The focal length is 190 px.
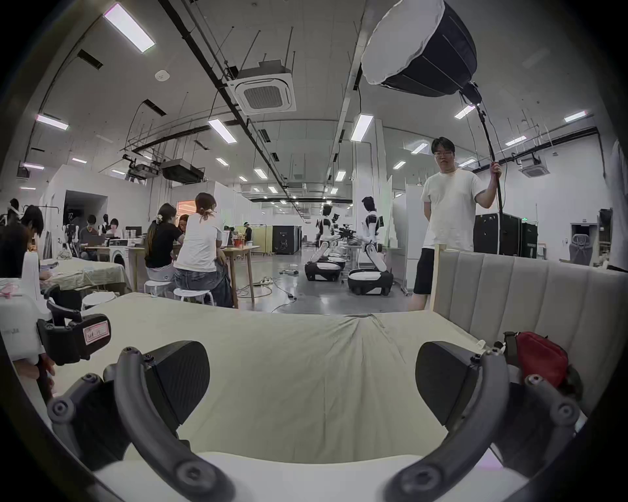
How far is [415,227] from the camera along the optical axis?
8.661ft

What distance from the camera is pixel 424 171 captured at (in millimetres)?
6272

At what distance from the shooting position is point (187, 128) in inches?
166.26

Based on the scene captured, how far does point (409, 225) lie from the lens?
8.721 ft

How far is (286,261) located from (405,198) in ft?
14.124

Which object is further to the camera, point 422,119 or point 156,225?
point 422,119

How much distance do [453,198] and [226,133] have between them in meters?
4.646

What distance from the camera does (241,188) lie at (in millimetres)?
8114

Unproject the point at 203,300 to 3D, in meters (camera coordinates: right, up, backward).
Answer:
(-0.850, -0.378, -1.230)

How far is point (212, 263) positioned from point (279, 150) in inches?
284.21

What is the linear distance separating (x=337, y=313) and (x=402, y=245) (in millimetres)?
1765

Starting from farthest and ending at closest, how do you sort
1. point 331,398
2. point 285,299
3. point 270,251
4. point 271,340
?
point 270,251, point 285,299, point 271,340, point 331,398

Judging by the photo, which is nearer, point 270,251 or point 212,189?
point 212,189

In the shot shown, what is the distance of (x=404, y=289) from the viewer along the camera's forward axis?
9.037 feet

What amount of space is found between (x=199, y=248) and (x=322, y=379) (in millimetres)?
1274

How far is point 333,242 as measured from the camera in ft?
12.140

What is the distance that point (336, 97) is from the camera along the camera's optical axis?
4.005 m

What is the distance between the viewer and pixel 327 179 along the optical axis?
24.893 ft

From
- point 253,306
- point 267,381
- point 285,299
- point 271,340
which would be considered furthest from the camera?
point 285,299

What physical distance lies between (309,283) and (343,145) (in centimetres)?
549.6

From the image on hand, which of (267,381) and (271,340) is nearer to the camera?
(267,381)

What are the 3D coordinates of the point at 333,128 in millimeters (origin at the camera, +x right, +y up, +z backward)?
(676, 4356, -5645)

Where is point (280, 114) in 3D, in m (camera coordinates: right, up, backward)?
(-1.108, 4.525, -5.001)
